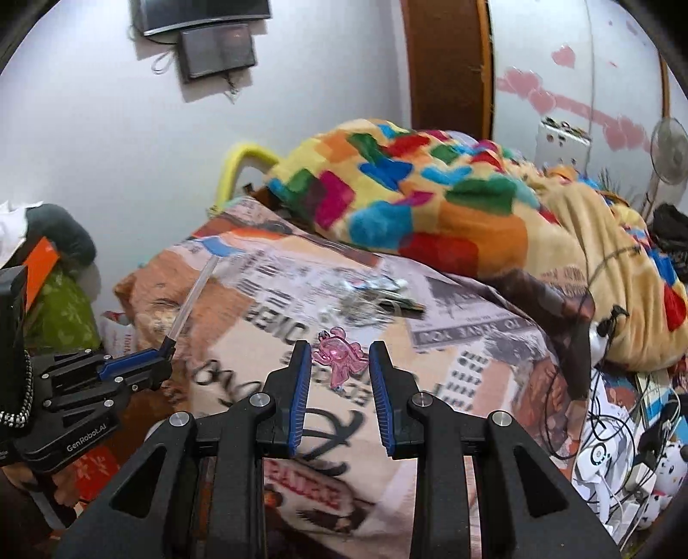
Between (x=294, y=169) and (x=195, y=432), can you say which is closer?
(x=195, y=432)

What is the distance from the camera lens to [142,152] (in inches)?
32.76

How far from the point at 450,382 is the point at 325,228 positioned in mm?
508

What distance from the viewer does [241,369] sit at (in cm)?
35.5

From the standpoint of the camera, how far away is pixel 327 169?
0.729 metres

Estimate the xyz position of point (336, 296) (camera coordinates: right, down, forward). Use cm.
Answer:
(0.2, 1.8, 43.4)

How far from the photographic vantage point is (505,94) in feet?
3.986

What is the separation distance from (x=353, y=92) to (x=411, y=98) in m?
0.936

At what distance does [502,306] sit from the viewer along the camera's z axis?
0.385 m

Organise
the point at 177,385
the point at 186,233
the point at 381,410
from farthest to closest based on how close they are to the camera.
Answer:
1. the point at 186,233
2. the point at 177,385
3. the point at 381,410

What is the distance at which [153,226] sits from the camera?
1.030 m

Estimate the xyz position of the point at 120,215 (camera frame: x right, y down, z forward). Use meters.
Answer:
(-0.963, -0.311, 0.866)

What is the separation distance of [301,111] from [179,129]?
2.697 feet

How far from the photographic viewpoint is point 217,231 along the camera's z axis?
686mm

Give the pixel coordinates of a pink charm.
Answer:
(340,355)

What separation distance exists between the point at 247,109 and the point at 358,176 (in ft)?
3.148

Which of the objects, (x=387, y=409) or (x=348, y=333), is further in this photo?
(x=348, y=333)

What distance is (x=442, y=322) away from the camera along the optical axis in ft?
1.202
